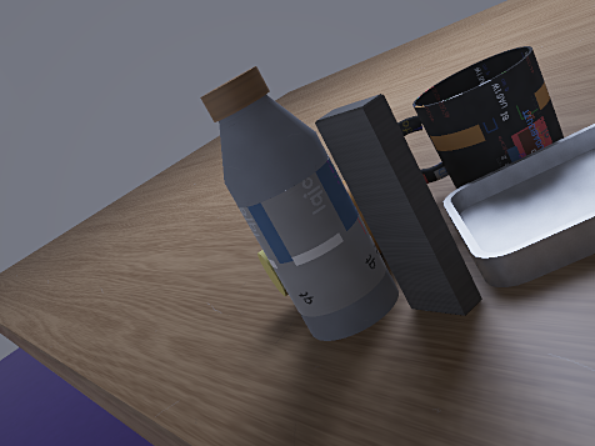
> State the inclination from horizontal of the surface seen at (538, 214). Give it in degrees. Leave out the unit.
0
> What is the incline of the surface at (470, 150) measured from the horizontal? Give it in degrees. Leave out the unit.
88
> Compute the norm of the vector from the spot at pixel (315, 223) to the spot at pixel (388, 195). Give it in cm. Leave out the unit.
4.1
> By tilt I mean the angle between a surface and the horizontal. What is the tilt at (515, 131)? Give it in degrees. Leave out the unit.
88
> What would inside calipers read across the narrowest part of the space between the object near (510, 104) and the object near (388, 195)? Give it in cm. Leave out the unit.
10.7
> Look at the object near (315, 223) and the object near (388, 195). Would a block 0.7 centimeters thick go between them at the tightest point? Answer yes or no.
Yes.
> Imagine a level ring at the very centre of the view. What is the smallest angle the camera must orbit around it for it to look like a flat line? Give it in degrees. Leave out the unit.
15
